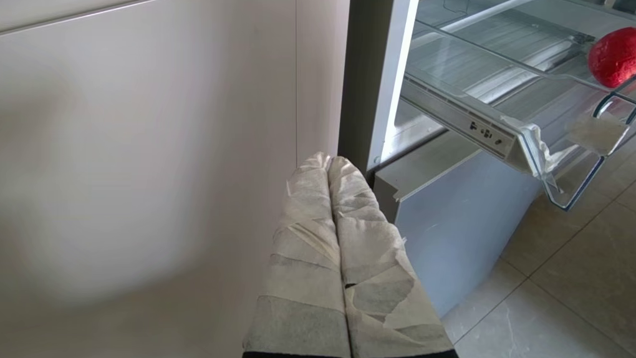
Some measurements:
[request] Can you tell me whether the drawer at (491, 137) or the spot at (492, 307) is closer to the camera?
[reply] the drawer at (491, 137)
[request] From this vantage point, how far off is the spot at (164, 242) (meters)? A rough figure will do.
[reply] 0.40 meters
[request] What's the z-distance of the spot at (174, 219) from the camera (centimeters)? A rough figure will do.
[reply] 39 centimeters
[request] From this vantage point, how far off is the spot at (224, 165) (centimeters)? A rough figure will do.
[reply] 40 centimeters
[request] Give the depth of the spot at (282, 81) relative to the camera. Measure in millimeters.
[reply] 388 millimeters
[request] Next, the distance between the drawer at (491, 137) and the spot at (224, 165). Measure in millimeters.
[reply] 294 millimeters
